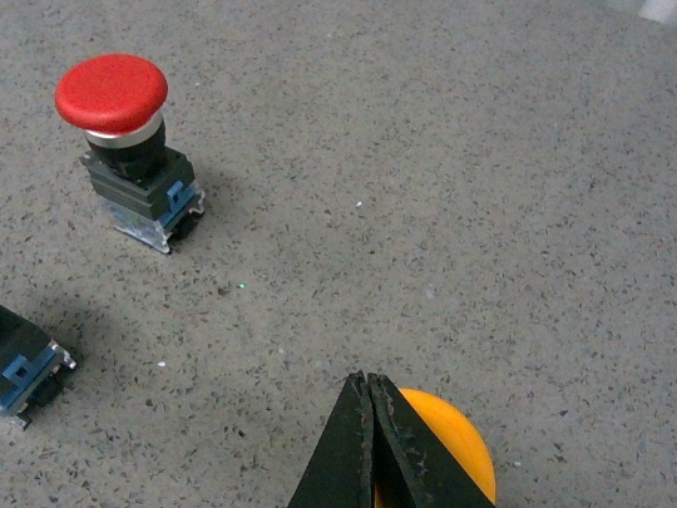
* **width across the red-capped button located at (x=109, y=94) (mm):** 37
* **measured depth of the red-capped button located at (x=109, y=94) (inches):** 6.7
